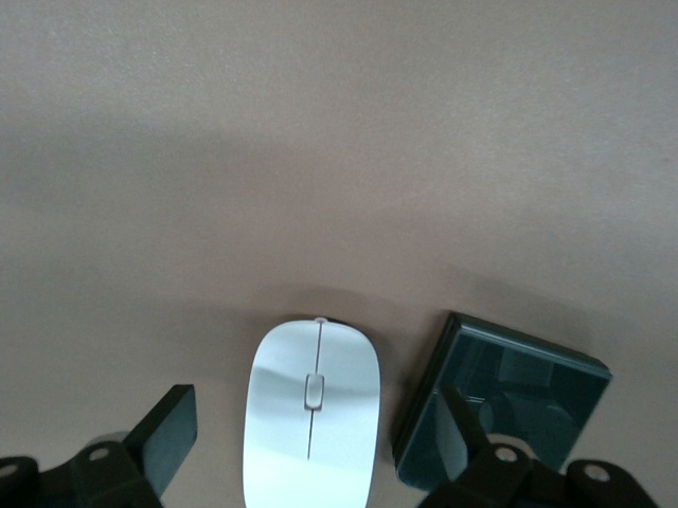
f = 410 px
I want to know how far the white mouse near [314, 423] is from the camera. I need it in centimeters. 16.6
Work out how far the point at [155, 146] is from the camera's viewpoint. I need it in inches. 6.5
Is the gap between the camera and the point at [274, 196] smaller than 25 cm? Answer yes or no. yes
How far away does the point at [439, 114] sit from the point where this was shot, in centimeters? 16.0
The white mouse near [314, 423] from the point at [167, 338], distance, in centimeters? 7.6
